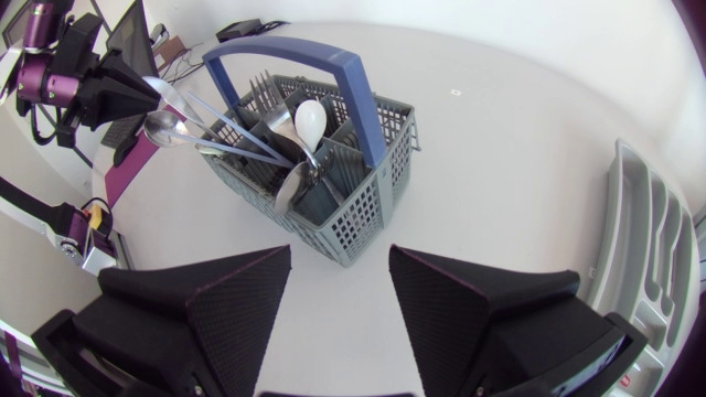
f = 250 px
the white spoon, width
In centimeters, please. It's about 3.0 centimetres across.
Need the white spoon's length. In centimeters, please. 4.7 centimetres, roughly.
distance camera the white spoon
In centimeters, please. About 21.5 centimetres from the camera.
